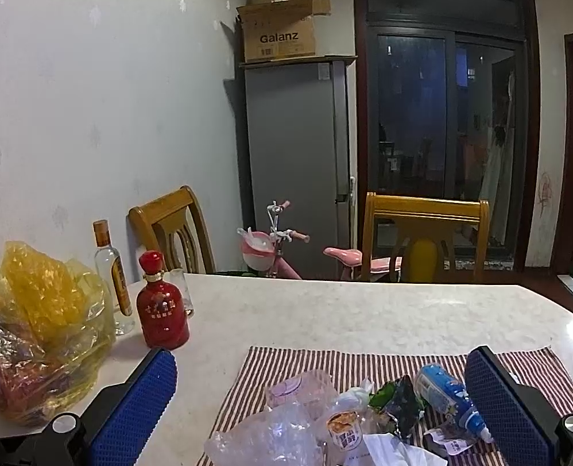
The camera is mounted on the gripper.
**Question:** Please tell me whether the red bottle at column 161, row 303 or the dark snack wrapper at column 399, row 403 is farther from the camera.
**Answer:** The red bottle.

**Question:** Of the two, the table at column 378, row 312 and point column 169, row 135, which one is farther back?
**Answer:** Point column 169, row 135.

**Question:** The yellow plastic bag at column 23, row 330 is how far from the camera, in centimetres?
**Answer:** 46.1 centimeters.

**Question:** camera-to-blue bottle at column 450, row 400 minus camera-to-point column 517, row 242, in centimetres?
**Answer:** -221.0 centimeters.

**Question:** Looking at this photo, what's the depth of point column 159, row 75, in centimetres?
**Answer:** 119.5 centimeters.

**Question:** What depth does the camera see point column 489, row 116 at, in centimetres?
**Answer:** 250.8 centimeters.

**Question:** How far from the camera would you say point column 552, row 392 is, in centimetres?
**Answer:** 43.1 centimeters.

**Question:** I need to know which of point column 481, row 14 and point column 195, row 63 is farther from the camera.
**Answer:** Point column 481, row 14.

